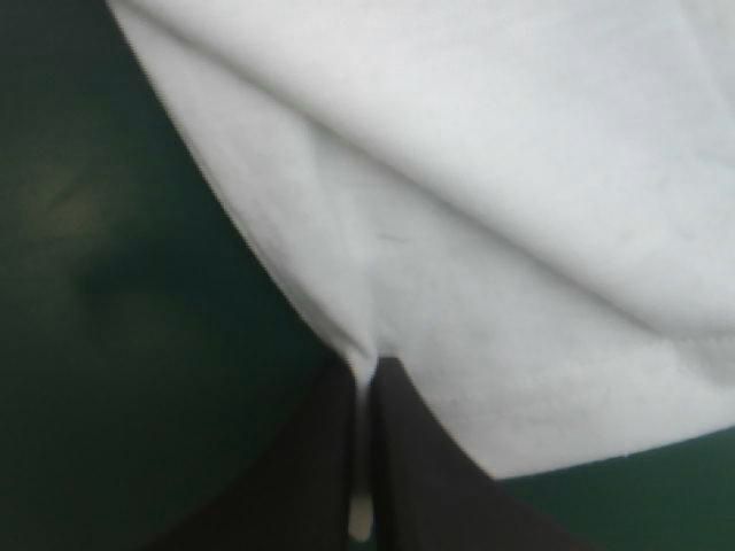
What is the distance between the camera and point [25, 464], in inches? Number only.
4.5
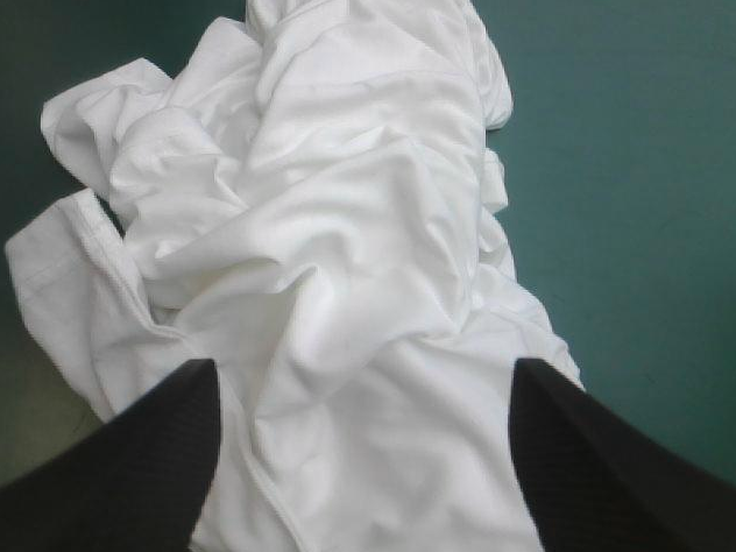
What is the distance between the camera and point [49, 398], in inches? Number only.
10.3
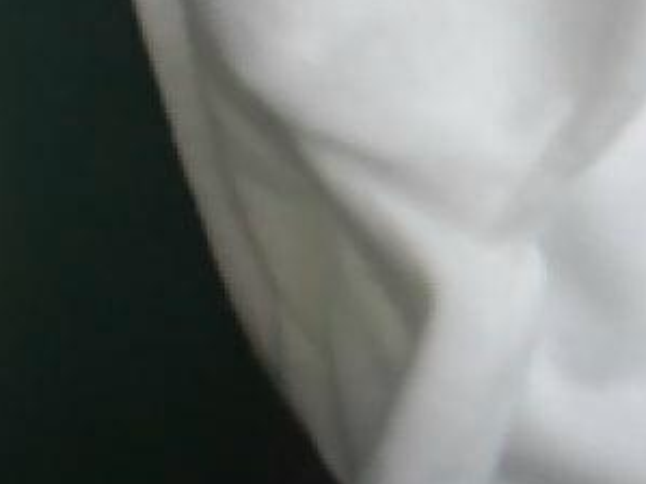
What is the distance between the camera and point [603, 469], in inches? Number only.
4.3
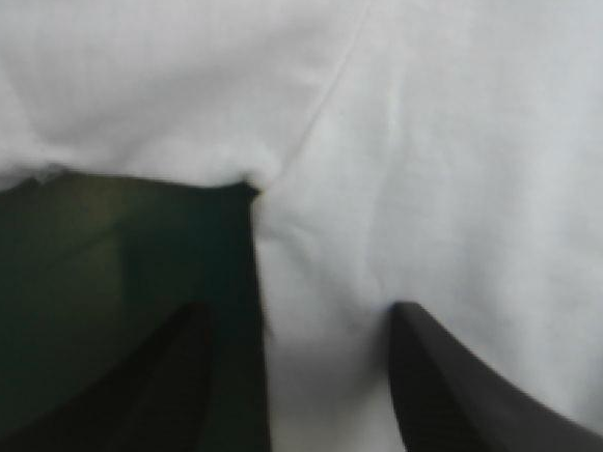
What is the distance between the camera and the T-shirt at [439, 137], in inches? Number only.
4.4
